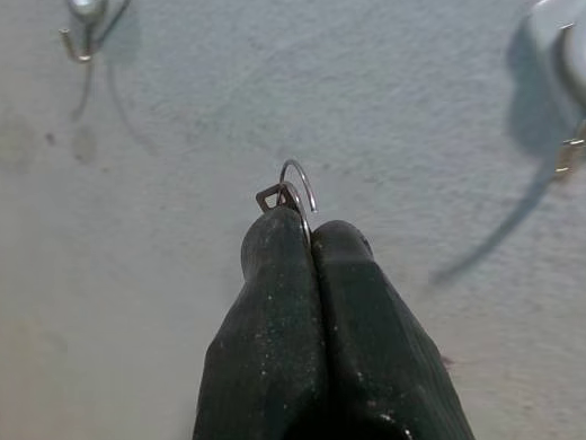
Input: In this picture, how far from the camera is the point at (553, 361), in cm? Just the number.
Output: 14.4
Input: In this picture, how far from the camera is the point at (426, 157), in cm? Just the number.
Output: 15.4
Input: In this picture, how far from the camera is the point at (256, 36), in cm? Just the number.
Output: 18.4
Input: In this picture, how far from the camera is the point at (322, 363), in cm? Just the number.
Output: 6.0
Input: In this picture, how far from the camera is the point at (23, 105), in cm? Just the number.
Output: 31.6
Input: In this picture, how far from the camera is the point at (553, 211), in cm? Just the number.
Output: 13.4
